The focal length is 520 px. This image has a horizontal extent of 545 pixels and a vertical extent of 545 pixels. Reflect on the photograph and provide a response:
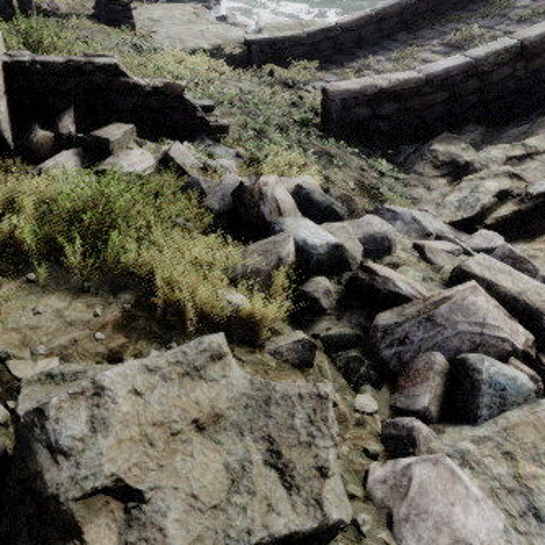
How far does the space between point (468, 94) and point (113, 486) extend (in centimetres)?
718

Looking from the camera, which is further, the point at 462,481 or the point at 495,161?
the point at 495,161

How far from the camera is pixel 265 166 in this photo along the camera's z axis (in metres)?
5.12

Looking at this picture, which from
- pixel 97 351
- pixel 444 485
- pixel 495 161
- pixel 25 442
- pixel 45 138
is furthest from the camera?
pixel 495 161

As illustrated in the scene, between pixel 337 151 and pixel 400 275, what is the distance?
3.36 m

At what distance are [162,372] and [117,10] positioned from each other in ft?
30.8

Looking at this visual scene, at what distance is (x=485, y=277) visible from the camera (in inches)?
149

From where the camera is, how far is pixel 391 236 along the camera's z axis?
4161mm

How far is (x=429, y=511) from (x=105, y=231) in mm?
2384

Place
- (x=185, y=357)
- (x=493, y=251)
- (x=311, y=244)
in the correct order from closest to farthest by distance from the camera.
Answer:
(x=185, y=357)
(x=311, y=244)
(x=493, y=251)

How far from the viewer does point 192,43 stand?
9.89m

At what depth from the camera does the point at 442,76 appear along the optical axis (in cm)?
700

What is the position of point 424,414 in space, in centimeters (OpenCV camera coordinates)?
(77, 71, 303)

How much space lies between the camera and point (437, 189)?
646 cm

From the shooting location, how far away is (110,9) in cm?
921

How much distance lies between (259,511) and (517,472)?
138cm

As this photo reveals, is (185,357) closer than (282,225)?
Yes

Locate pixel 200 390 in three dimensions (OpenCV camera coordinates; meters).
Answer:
(-0.30, 0.45, 2.17)

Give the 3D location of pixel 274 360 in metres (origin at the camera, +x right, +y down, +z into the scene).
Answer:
(-0.01, 0.47, 3.09)

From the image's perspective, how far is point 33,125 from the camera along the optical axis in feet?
14.3

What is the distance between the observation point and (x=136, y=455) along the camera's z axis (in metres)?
1.88

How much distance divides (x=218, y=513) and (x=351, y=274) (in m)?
2.19

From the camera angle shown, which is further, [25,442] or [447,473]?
[447,473]
